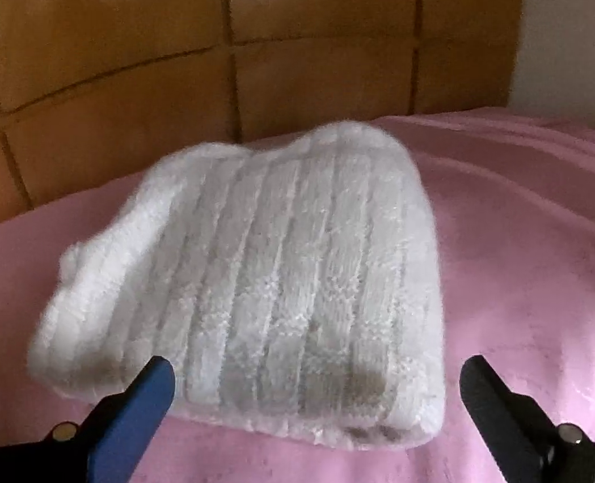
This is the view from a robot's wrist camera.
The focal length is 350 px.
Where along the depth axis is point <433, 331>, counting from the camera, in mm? The depth is 157mm.
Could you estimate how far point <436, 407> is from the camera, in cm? About 13.4cm.
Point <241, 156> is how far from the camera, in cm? Estimated at 28.0cm.
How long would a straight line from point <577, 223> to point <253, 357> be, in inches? Just about 16.0in.
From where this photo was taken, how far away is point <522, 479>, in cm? Close to 5.5cm.
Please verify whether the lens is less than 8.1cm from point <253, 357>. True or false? false
